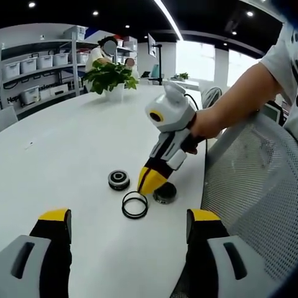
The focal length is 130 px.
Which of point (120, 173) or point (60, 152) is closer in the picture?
point (120, 173)

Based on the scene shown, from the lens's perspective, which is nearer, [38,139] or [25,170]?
[25,170]

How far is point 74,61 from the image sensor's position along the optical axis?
1.735 m

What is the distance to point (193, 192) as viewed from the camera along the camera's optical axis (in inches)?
9.80

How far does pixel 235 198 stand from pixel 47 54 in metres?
3.243

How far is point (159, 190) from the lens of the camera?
23.0 centimetres

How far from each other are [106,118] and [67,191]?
1.330 feet

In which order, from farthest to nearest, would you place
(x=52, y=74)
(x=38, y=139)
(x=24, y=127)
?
(x=52, y=74) > (x=24, y=127) > (x=38, y=139)

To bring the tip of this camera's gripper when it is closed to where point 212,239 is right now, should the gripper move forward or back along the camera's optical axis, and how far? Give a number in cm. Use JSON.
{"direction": "back", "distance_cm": 5.4}

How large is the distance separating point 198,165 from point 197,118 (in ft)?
0.458

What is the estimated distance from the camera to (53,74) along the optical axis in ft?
6.279

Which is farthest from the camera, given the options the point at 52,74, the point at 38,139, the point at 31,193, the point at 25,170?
the point at 52,74

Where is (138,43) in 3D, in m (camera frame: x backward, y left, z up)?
(-4.269, 0.319, 4.466)

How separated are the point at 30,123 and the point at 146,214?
2.796 feet

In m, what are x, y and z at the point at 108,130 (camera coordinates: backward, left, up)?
(-0.463, 0.148, 0.070)

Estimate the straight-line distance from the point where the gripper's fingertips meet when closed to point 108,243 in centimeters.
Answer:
10.2

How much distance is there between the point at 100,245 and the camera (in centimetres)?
14.8

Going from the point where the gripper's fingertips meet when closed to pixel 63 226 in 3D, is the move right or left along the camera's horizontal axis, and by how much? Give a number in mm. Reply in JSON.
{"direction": "left", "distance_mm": 49}

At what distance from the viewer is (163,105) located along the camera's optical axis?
0.206 metres

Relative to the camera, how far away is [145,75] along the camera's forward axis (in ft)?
6.538

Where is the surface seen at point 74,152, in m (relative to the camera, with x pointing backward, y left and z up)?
(-0.337, 0.213, -0.009)

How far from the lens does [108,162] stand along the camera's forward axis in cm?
31.3

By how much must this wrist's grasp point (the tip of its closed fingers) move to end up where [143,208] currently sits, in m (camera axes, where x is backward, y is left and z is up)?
(-0.101, -0.001, -0.044)

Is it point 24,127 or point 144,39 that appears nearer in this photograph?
point 24,127

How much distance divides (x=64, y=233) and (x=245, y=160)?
31.5 centimetres

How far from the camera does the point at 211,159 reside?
0.350 meters

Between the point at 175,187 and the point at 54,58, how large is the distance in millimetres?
2567
